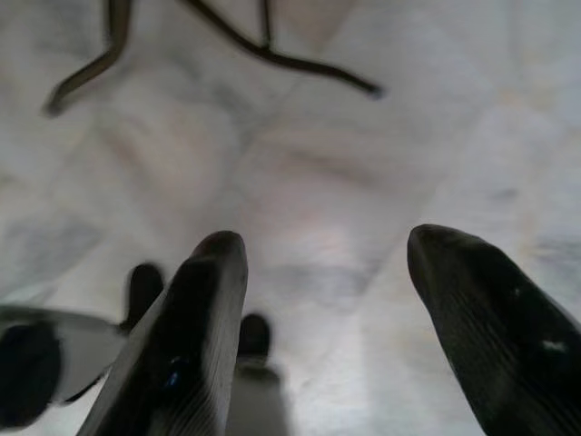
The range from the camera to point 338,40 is 80 centimeters.
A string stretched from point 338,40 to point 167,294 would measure 84 centimeters.
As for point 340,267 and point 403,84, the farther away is point 403,84.
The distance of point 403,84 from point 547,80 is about 32 centimeters.
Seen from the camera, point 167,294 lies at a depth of 7 centimeters.
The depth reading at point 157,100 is 76 centimeters.
